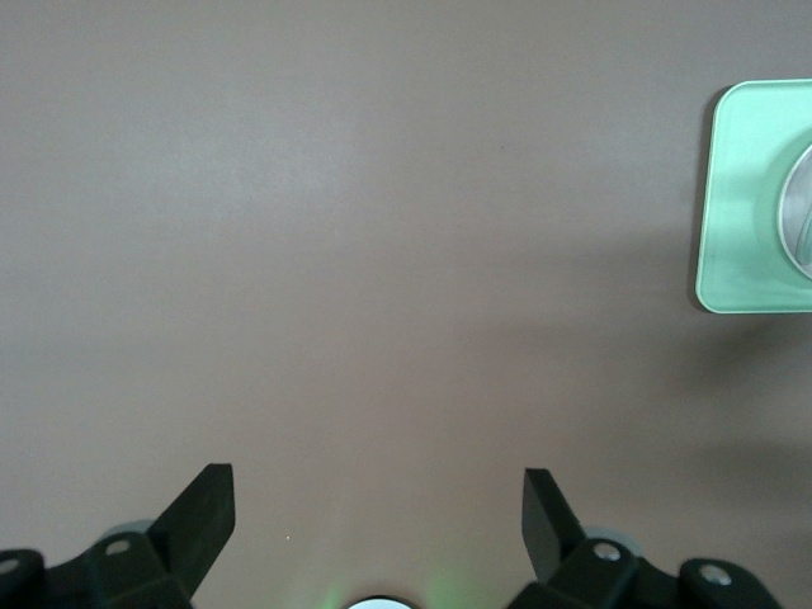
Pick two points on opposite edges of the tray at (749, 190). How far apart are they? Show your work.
Actual size ≈ 27.1 cm
Edges: (753, 81), (753, 314)
Size in the image = 314 - 81 = 233 px
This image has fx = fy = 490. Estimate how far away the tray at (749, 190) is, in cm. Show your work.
Depth = focal length · actual size / size in the image = 490 · 27.1 / 233 = 57.0 cm
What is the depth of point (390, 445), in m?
0.655
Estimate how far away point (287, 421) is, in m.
0.652
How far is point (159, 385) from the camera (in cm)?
64.6
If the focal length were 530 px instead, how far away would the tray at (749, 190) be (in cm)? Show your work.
Depth = focal length · actual size / size in the image = 530 · 27.1 / 233 = 61.6 cm
